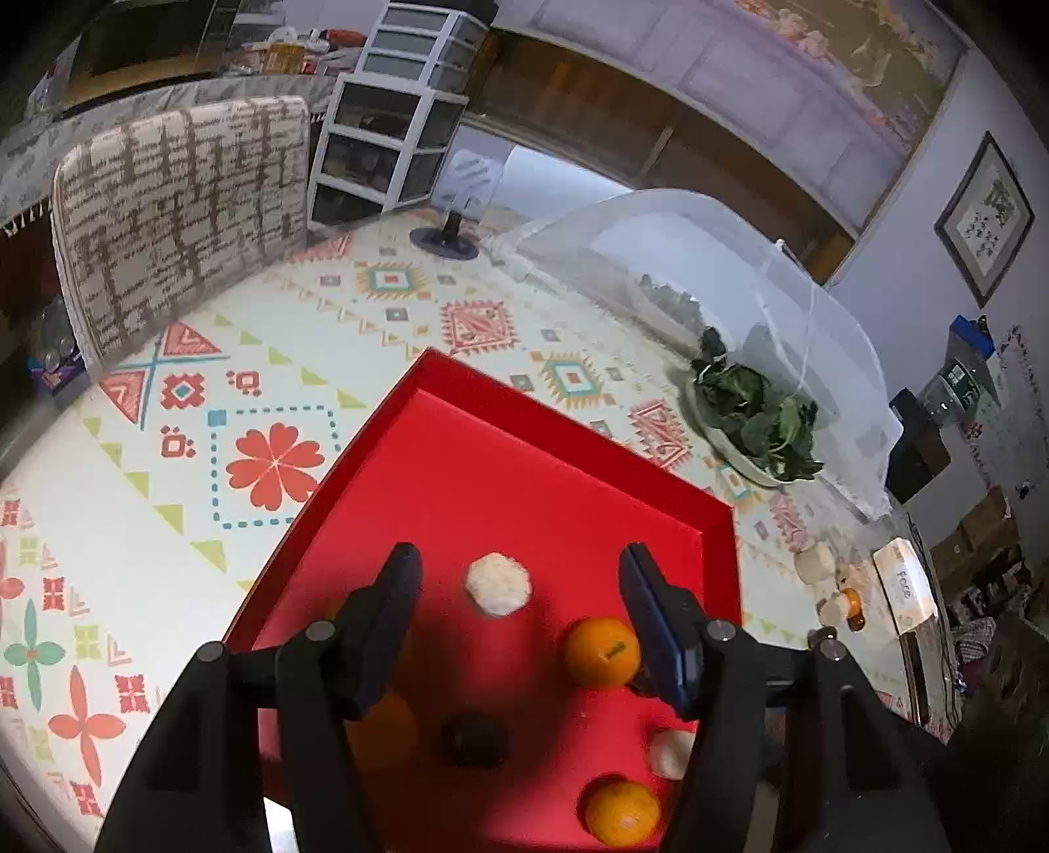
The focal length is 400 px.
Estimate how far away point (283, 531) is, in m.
0.164
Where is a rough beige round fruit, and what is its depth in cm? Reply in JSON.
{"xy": [497, 581], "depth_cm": 17.3}
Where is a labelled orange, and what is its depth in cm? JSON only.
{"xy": [602, 653], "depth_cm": 15.8}
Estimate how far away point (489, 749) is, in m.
0.120
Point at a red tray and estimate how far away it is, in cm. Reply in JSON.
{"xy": [460, 466], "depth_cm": 22.8}
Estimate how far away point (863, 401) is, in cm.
44.9
